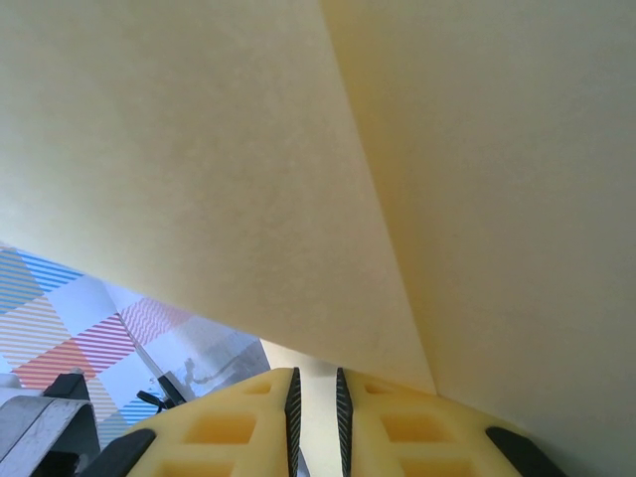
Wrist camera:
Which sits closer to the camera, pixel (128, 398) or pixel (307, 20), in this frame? pixel (307, 20)
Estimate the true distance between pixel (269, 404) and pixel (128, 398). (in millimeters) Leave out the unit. 777
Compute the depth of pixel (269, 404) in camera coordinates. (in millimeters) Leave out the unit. 71
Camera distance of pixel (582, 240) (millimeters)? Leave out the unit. 39
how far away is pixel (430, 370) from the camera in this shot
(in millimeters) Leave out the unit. 71
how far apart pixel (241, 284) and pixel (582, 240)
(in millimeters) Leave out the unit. 55
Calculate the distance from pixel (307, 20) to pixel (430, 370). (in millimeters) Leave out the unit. 61
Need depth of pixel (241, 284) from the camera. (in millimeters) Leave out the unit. 75
